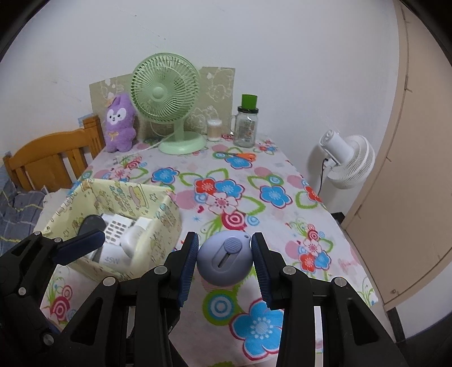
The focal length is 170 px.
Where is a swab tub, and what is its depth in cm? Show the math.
Pixel: (214, 130)
Edge pixels: (214, 118), (214, 141)
Apparent size = 141 - 118 = 23 px
Actual size ≈ 8.5 cm
Distance from the camera = focal length · actual size / apparent size = 170 · 8.5 / 23 = 62.8 cm
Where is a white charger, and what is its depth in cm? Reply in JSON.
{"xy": [133, 237], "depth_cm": 21.2}
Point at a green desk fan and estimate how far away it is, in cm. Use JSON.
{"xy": [167, 99], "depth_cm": 38.8}
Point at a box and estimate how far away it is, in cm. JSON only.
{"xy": [158, 223], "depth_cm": 20.4}
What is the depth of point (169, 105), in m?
0.40
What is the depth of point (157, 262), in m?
0.20
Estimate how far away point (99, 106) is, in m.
0.51
